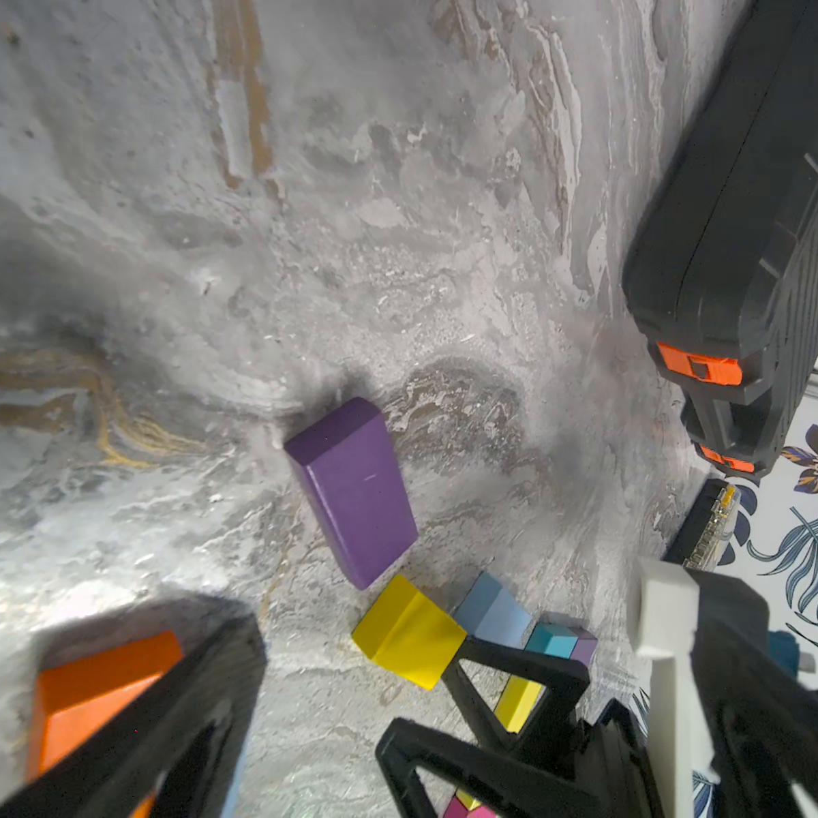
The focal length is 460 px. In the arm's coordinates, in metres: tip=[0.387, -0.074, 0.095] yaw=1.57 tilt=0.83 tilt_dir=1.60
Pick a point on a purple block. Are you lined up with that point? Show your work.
Purple block: pixel (343, 455)
Spot straight below the gripper: (302, 494)
Error right in the picture ≈ 0.013 m
Error up in the picture ≈ 0.009 m
Picture right, in the arm's axes = (cos(yaw), sin(yaw)) = (cos(1.57), sin(1.57)) = (0.001, 1.000)
Picture up, in the arm's axes = (-sin(yaw), cos(yaw)) = (-1.000, 0.001)
Move = error right × picture right + error up × picture up = 0.013 × (0.001, 1.000) + 0.009 × (-1.000, 0.001) = (-0.009, 0.013) m
Goal = tip + move = (0.387, -0.074) + (-0.009, 0.013) = (0.378, -0.061) m
Length of the move = √((-0.009)² + 0.013²) = 0.016 m
Lined up (within 0.02 m)? 0.016 < 0.02, so yes
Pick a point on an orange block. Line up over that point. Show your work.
Orange block: pixel (84, 691)
Spot straight below the gripper: (302, 494)
Error right in the picture ≈ -0.059 m
Error up in the picture ≈ -0.021 m
Picture right, in the arm's axes = (cos(yaw), sin(yaw)) = (cos(1.57), sin(1.57)) = (0.001, 1.000)
Picture up, in the arm's axes = (-sin(yaw), cos(yaw)) = (-1.000, 0.001)
Move = error right × picture right + error up × picture up = -0.059 × (0.001, 1.000) + (-0.021) × (-1.000, 0.001) = (0.021, -0.059) m
Goal = tip + move = (0.387, -0.074) + (0.021, -0.059) = (0.408, -0.133) m
Length of the move = √(0.021² + (-0.059)²) = 0.063 m
Lined up before the move (within 0.02 m)? 0.063 ≥ 0.02, so no
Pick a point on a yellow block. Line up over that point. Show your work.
Yellow block: pixel (407, 634)
Spot straight below the gripper: (302, 494)
Error right in the picture ≈ 0.031 m
Error up in the picture ≈ -0.085 m
Picture right, in the arm's axes = (cos(yaw), sin(yaw)) = (cos(1.57), sin(1.57)) = (0.001, 1.000)
Picture up, in the arm's axes = (-sin(yaw), cos(yaw)) = (-1.000, 0.001)
Move = error right × picture right + error up × picture up = 0.031 × (0.001, 1.000) + (-0.085) × (-1.000, 0.001) = (0.085, 0.031) m
Goal = tip + move = (0.387, -0.074) + (0.085, 0.031) = (0.472, -0.043) m
Length of the move = √(0.085² + 0.031²) = 0.090 m
Lined up before the move (within 0.02 m)? 0.090 ≥ 0.02, so no
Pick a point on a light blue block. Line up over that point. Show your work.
Light blue block: pixel (489, 615)
Spot straight below the gripper: (302, 494)
Error right in the picture ≈ 0.088 m
Error up in the picture ≈ -0.127 m
Picture right, in the arm's axes = (cos(yaw), sin(yaw)) = (cos(1.57), sin(1.57)) = (0.001, 1.000)
Picture up, in the arm's axes = (-sin(yaw), cos(yaw)) = (-1.000, 0.001)
Move = error right × picture right + error up × picture up = 0.088 × (0.001, 1.000) + (-0.127) × (-1.000, 0.001) = (0.127, 0.088) m
Goal = tip + move = (0.387, -0.074) + (0.127, 0.088) = (0.514, 0.014) m
Length of the move = √(0.127² + 0.088²) = 0.155 m
Lined up before the move (within 0.02 m)? 0.155 ≥ 0.02, so no
